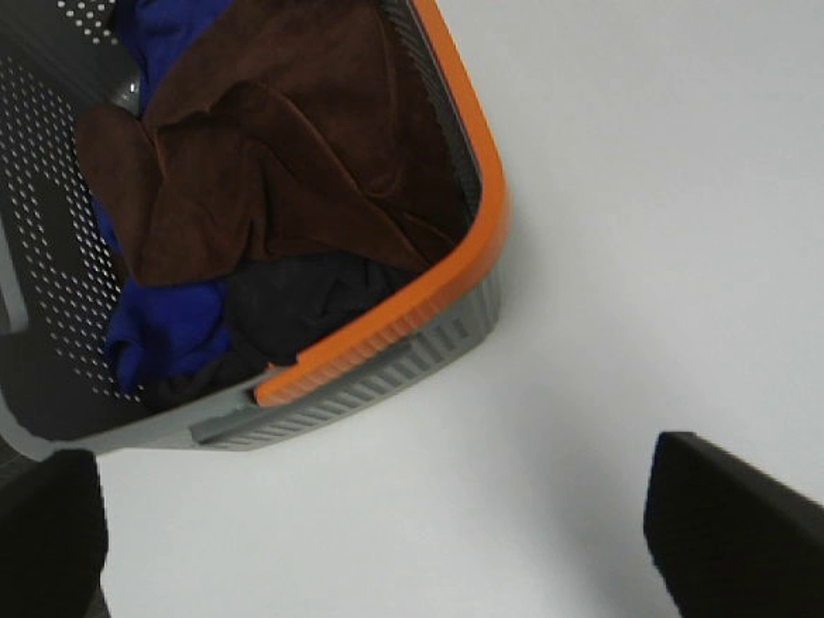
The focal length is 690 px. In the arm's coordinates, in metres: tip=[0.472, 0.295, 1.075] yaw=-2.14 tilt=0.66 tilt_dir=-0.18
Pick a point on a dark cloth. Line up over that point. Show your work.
Dark cloth: pixel (309, 302)
Going straight down, the gripper lands at: (510, 483)
Error right in the image ≈ -0.114 m
Error up in the image ≈ 0.108 m
Image right, in the arm's axes = (cos(yaw), sin(yaw)) = (cos(-2.14), sin(-2.14)) = (-0.539, -0.842)
Image up, in the arm's axes = (-sin(yaw), cos(yaw)) = (0.842, -0.539)
Move = error right · image right + error up · image up = -0.114 · (-0.539, -0.842) + 0.108 · (0.842, -0.539) = (0.152, 0.038) m
New position = tip + move = (0.472, 0.295) + (0.152, 0.038) = (0.624, 0.333) m
Length of the move = √(0.152² + 0.038²) = 0.157 m
Lined up already (within 0.02 m)? 0.157 ≥ 0.02, so no
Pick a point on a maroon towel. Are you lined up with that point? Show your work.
Maroon towel: pixel (275, 134)
Going straight down, the gripper lands at: (510, 483)
Error right in the image ≈ -0.141 m
Error up in the image ≈ 0.223 m
Image right, in the arm's axes = (cos(yaw), sin(yaw)) = (cos(-2.14), sin(-2.14)) = (-0.539, -0.842)
Image up, in the arm's axes = (-sin(yaw), cos(yaw)) = (0.842, -0.539)
Move = error right · image right + error up · image up = -0.141 · (-0.539, -0.842) + 0.223 · (0.842, -0.539) = (0.264, -0.001) m
New position = tip + move = (0.472, 0.295) + (0.264, -0.001) = (0.736, 0.294) m
Length of the move = √(0.264² + (-0.001)²) = 0.264 m
Lined up (within 0.02 m)? 0.264 ≥ 0.02, so no
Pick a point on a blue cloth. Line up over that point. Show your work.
Blue cloth: pixel (162, 332)
Going straight down, the gripper lands at: (510, 483)
Error right in the image ≈ -0.212 m
Error up in the image ≈ 0.091 m
Image right, in the arm's axes = (cos(yaw), sin(yaw)) = (cos(-2.14), sin(-2.14)) = (-0.539, -0.842)
Image up, in the arm's axes = (-sin(yaw), cos(yaw)) = (0.842, -0.539)
Move = error right · image right + error up · image up = -0.212 · (-0.539, -0.842) + 0.091 · (0.842, -0.539) = (0.191, 0.129) m
New position = tip + move = (0.472, 0.295) + (0.191, 0.129) = (0.663, 0.424) m
Length of the move = √(0.191² + 0.129²) = 0.230 m
Lined up already (within 0.02 m)? 0.230 ≥ 0.02, so no
